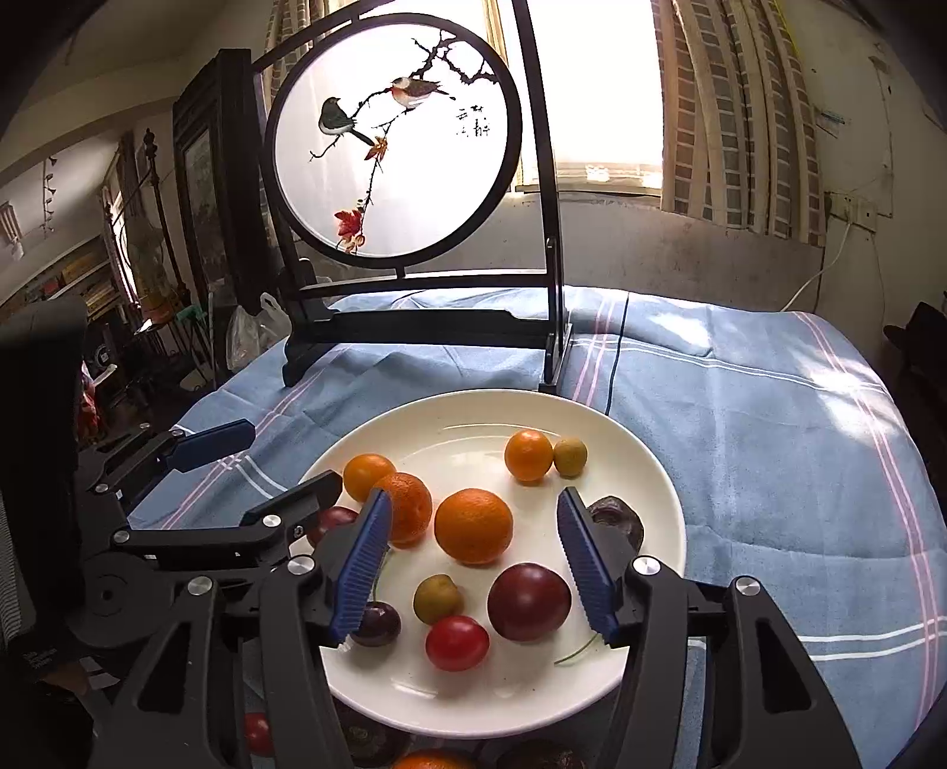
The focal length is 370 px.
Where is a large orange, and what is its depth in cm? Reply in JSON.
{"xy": [474, 525], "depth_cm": 18.5}
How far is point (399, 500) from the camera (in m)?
0.21
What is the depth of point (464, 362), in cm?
42.3
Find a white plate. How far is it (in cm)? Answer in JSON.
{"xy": [456, 432], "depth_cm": 29.9}
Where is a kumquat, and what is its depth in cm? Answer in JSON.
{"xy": [529, 455], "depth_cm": 24.1}
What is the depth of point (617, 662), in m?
0.13
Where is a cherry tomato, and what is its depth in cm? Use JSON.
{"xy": [457, 642], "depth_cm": 14.3}
